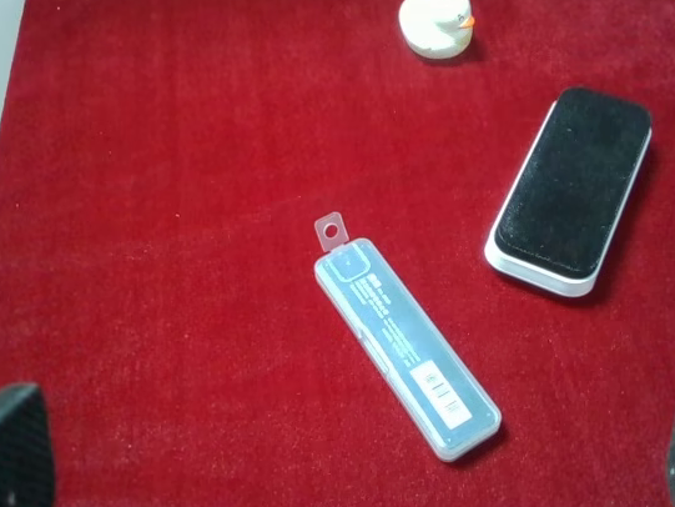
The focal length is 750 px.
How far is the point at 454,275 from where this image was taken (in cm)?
42.2

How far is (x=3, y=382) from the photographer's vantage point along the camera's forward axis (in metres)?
0.401

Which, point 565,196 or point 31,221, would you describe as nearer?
point 565,196

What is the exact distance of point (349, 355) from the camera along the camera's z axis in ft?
1.312

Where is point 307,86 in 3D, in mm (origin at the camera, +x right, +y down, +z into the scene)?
(-20, -111, 503)

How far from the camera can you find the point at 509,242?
1.296 ft

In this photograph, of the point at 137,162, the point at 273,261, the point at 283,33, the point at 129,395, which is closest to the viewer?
the point at 129,395

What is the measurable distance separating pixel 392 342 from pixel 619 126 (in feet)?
0.601

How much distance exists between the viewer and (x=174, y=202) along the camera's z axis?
457 millimetres

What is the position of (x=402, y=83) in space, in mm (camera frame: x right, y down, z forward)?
(43, -113, 501)

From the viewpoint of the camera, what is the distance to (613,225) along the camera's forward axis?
1.312ft

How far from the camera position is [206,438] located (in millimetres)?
380

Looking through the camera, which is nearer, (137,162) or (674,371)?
(674,371)

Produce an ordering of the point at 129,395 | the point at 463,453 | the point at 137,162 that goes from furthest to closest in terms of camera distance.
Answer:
the point at 137,162 → the point at 129,395 → the point at 463,453

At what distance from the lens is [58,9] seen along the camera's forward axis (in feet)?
1.818

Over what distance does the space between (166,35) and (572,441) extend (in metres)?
0.376

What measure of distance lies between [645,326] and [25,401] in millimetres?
354

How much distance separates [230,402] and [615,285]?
0.216 meters

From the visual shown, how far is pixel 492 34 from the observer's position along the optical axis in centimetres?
52.1

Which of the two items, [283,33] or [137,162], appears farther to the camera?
[283,33]

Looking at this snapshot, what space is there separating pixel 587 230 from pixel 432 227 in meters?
0.086

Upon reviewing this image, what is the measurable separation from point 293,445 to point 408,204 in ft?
0.517

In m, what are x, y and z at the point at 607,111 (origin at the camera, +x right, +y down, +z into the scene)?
(0.156, -0.082, 0.439)
